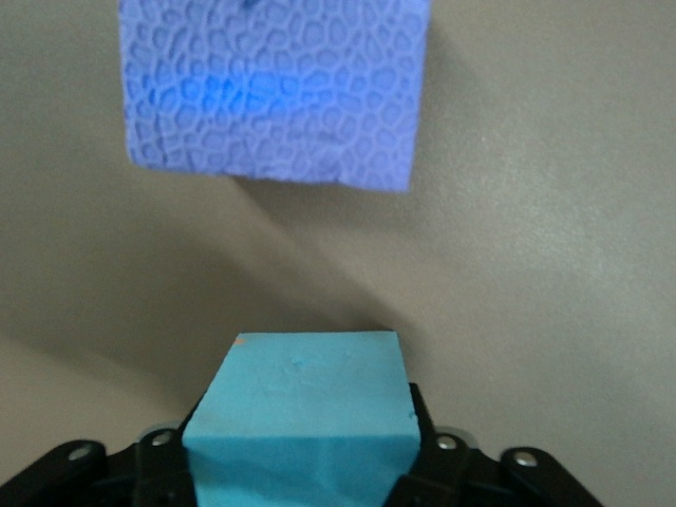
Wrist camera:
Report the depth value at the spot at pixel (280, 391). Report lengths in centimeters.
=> 12.1 centimeters
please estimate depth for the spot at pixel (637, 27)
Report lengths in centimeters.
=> 12.5 centimeters
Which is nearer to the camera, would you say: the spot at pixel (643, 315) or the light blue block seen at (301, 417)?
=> the light blue block seen at (301, 417)
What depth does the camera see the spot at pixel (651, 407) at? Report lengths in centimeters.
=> 16.4 centimeters
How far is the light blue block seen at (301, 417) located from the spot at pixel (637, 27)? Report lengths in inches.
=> 6.0 inches
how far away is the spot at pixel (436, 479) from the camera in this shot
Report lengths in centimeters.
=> 9.1 centimeters
